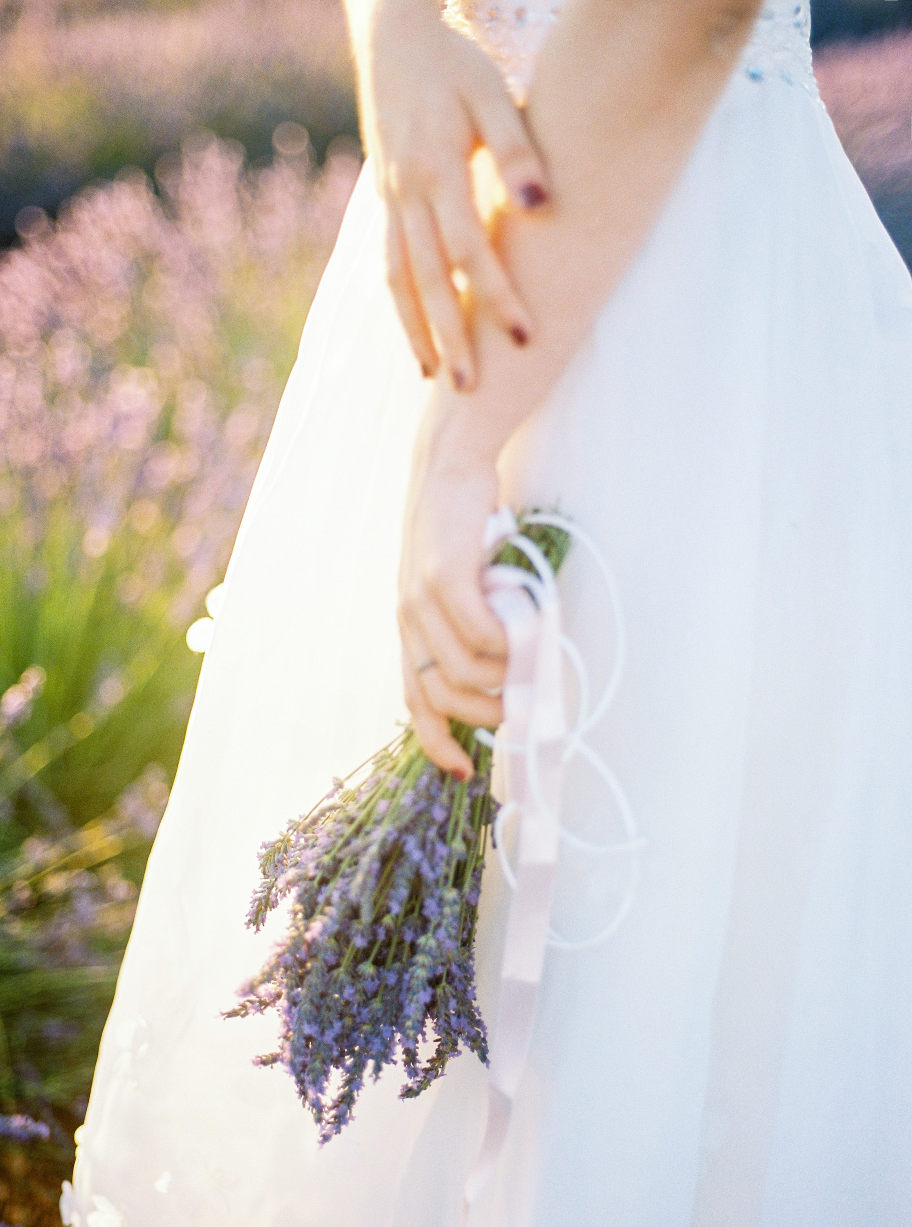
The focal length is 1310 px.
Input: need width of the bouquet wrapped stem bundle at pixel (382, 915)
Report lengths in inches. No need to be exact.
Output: 4 in.
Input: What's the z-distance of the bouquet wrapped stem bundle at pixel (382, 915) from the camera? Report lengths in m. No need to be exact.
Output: 0.59 m.
